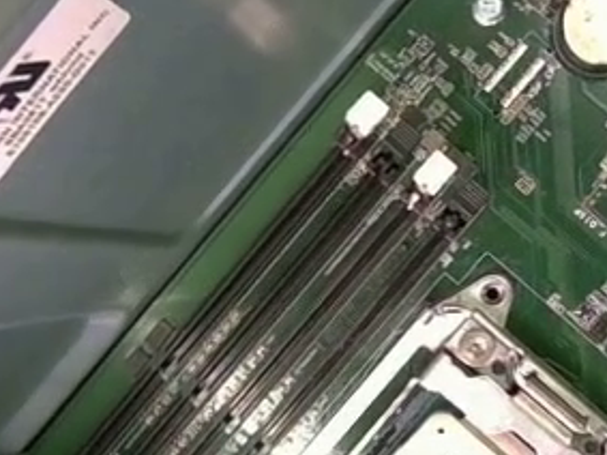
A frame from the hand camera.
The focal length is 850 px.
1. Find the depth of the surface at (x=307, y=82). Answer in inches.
Depth: 8.0 in.
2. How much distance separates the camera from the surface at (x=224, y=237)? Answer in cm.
Maybe 21.6 cm.
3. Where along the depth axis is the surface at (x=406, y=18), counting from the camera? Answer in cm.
Around 21.1 cm.
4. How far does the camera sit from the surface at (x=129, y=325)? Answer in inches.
The surface at (x=129, y=325) sits about 8.8 in away.
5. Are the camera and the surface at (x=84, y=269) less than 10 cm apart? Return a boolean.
False
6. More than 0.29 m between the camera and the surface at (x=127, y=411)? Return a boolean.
False
